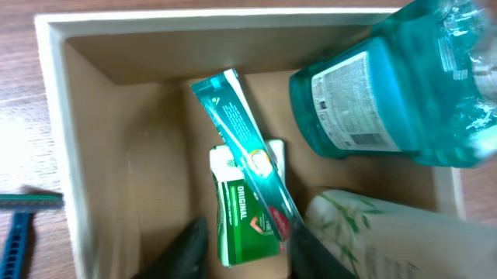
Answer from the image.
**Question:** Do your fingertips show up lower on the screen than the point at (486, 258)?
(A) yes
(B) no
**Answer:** (B) no

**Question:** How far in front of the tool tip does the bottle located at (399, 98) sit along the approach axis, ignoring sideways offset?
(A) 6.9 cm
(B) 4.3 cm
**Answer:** (B) 4.3 cm

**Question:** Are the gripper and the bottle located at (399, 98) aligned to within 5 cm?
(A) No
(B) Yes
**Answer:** (A) No

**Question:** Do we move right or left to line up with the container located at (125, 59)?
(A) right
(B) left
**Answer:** (B) left

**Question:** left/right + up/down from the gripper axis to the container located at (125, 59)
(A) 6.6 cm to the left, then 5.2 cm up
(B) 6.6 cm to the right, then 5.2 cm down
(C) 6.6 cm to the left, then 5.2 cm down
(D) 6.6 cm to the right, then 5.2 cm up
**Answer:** (A) 6.6 cm to the left, then 5.2 cm up

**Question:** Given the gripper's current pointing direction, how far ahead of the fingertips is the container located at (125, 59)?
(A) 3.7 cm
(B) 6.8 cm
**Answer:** (B) 6.8 cm

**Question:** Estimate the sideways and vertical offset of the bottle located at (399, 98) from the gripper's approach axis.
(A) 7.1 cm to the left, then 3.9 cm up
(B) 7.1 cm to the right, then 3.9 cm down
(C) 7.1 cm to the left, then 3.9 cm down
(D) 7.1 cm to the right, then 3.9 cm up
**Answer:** (D) 7.1 cm to the right, then 3.9 cm up

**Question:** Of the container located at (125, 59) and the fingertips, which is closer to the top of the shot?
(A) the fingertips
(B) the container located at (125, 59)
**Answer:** (B) the container located at (125, 59)

